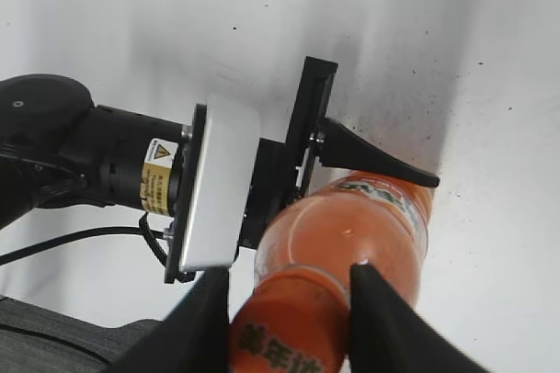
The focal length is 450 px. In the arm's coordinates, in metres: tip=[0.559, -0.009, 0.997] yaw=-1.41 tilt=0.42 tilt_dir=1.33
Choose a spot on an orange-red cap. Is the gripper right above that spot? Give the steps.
Orange-red cap: pixel (288, 345)
Spot straight below the gripper: (291, 298)
Error right in the picture ~ 0.005 m
Error up in the picture ~ -0.005 m
Picture right, in the arm's axes = (cos(yaw), sin(yaw)) = (cos(-1.41), sin(-1.41)) = (0.160, -0.987)
Picture up, in the arm's axes = (-sin(yaw), cos(yaw)) = (0.987, 0.160)
Move = error right * picture right + error up * picture up = 0.005 * (0.160, -0.987) + (-0.005) * (0.987, 0.160) = (-0.004, -0.006) m
Goal = tip + move = (0.559, -0.009) + (-0.004, -0.006) = (0.555, -0.015) m
Length of the move = sqrt((-0.004)**2 + (-0.006)**2) = 0.007 m
Lined up (within 0.02 m)? 0.007 < 0.02, so yes
